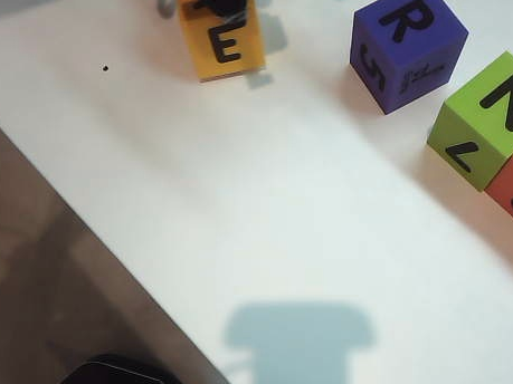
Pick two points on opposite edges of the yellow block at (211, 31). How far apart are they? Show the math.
Actual size ≈ 5.0 cm
Edges: (184, 37), (258, 21)
Apparent size = √((258 − 184)² + (37 − 21)²) = 76 px
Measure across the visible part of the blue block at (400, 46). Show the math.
Actual size ≈ 7.2 cm
Edges: (356, 71), (456, 17)
Apparent size = √((456 − 356)² + (71 − 17)²) = 114 px
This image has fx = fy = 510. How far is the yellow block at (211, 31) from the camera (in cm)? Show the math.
Depth = focal length × actual size ÷ apparent size = 510 × 5.0 ÷ 76 = 33.6 cm
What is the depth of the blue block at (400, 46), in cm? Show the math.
Depth = focal length × actual size ÷ apparent size = 510 × 7.2 ÷ 114 = 32.2 cm
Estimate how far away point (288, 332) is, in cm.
32.4
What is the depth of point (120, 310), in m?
1.082
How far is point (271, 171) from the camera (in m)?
0.355
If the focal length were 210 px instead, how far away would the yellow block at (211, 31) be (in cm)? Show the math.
Depth = focal length × actual size ÷ apparent size = 210 × 5.0 ÷ 76 = 13.8 cm
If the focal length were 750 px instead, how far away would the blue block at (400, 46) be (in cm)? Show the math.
Depth = focal length × actual size ÷ apparent size = 750 × 7.2 ÷ 114 = 47.4 cm
